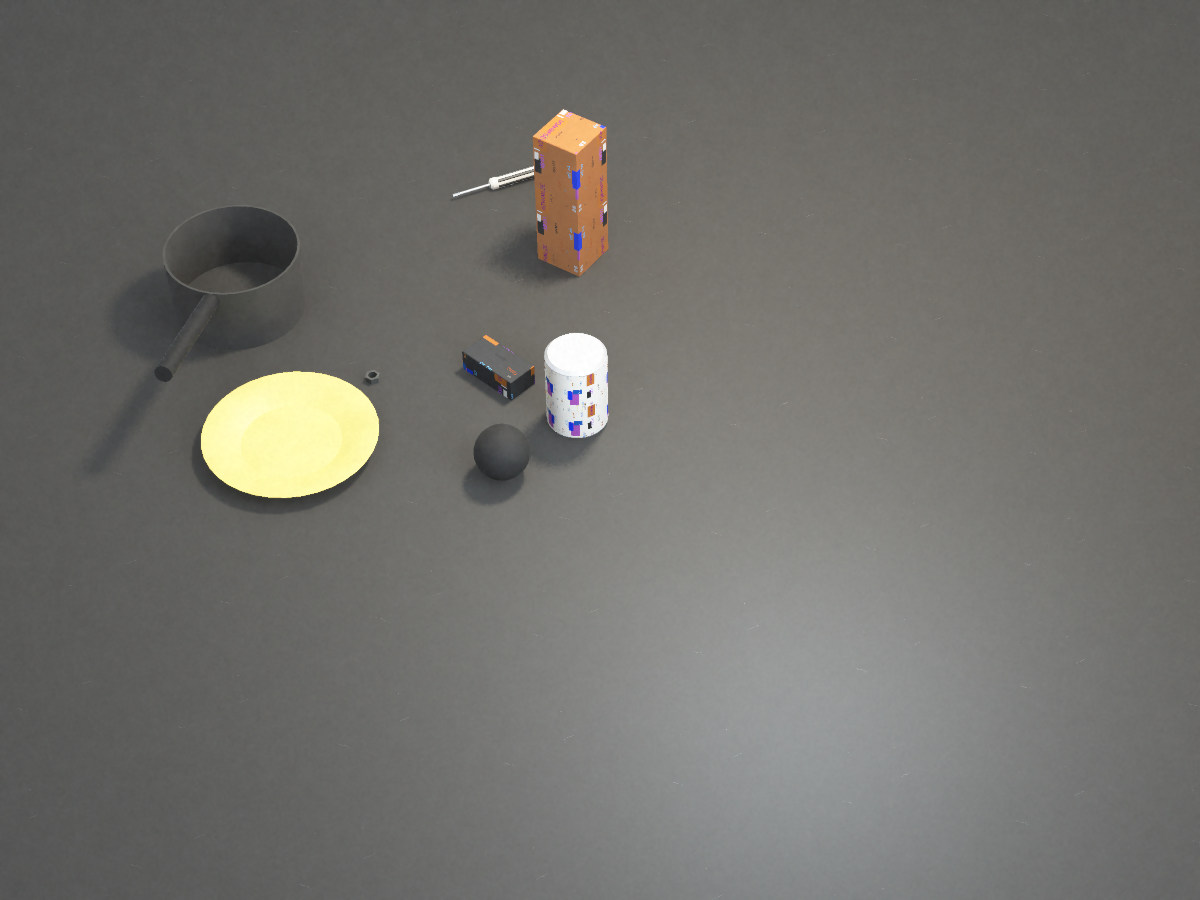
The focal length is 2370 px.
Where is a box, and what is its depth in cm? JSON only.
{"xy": [571, 192], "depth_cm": 294.2}
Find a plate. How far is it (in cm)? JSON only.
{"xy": [289, 434], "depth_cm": 283.8}
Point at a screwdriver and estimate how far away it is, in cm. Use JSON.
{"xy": [505, 179], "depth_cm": 315.3}
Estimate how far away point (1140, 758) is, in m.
2.488
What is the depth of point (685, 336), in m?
2.954
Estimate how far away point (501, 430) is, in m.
2.749
